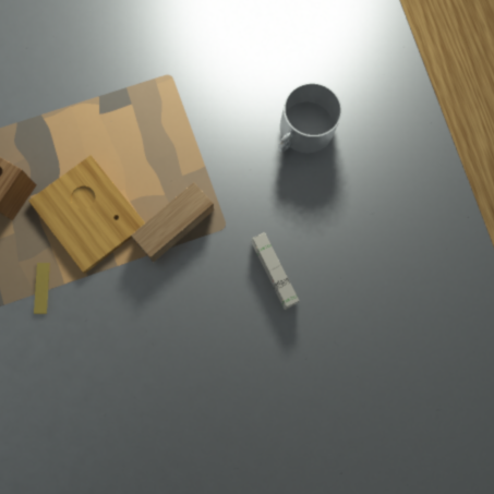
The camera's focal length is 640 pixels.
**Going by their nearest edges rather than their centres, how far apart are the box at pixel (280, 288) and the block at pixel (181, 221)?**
76 mm

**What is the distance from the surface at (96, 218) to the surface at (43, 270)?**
111 mm

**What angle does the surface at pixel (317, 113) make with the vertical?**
90 degrees

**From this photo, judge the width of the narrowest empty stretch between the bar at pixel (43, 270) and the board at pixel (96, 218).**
31 mm

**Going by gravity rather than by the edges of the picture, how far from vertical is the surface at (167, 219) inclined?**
90 degrees

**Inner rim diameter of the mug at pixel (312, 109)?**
83 mm

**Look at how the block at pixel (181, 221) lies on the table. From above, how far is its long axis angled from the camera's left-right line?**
42 degrees

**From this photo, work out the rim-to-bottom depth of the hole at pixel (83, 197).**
3 mm

